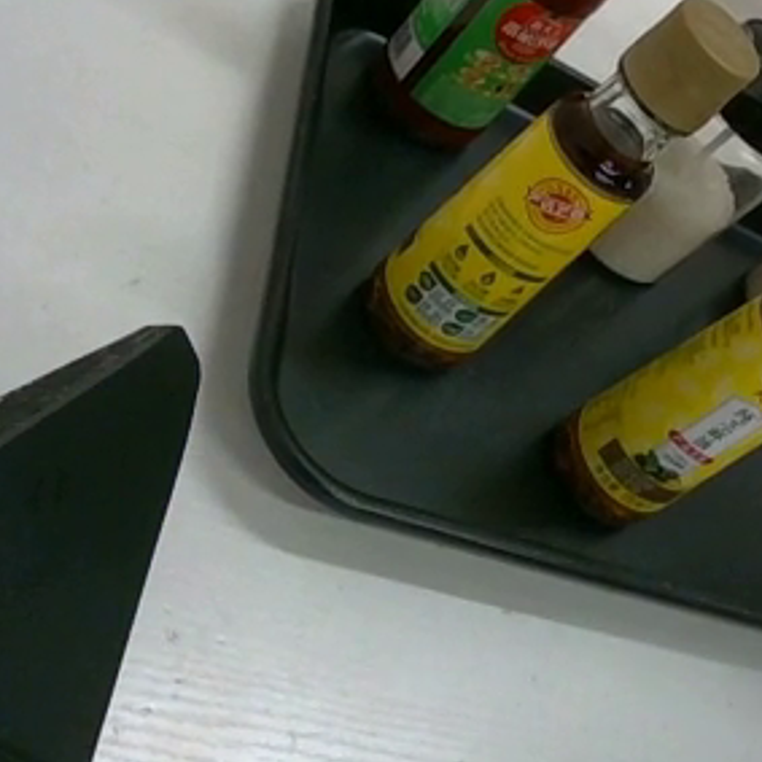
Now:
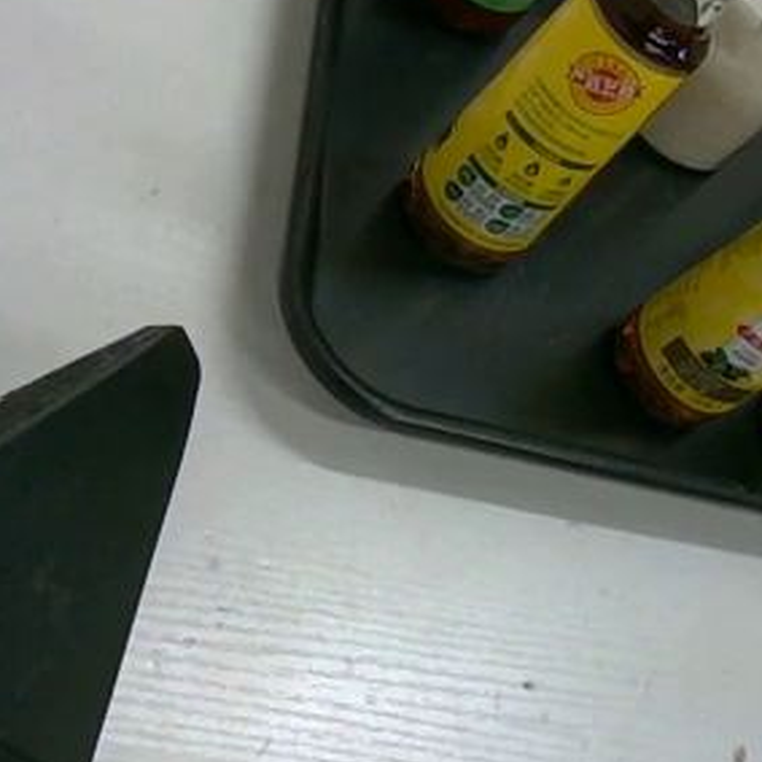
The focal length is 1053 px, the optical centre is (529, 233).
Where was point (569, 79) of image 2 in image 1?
[526, 200]
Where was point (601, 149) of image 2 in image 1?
[552, 264]
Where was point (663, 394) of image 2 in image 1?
[598, 492]
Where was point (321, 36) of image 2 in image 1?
[299, 144]
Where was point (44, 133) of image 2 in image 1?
[37, 221]
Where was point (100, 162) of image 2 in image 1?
[87, 251]
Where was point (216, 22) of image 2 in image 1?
[200, 125]
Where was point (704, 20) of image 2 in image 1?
[648, 155]
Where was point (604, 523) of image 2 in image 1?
[538, 613]
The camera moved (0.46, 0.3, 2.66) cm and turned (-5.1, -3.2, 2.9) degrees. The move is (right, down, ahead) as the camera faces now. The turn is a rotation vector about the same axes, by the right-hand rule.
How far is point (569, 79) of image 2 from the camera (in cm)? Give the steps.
In image 1: (526, 200)
Lens distortion: small
With the camera's turn undone = (526, 200) rotated by (5.1, 3.2, -2.9) degrees = (581, 104)
Parallax in y = 104 − 79 = 25 px
Pixels from centre = 104 − 233 = -129 px
Depth = (focal length × move down − pixels from centre × move ahead) ÷ parallax = (1053 × 0.3 − (-129) × 2.66) ÷ 25 = (315.9 − (-343.14)) ÷ 25 = 659.04 ÷ 25 = 26.4 cm
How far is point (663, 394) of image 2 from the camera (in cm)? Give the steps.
In image 1: (598, 492)
Lens distortion: small
With the camera's turn undone = (598, 492) rotated by (5.1, 3.2, -2.9) degrees = (666, 390)
Parallax in y = 390 − 394 = -4 px, too small to triangulate
Depth ≈ 33.0 cm
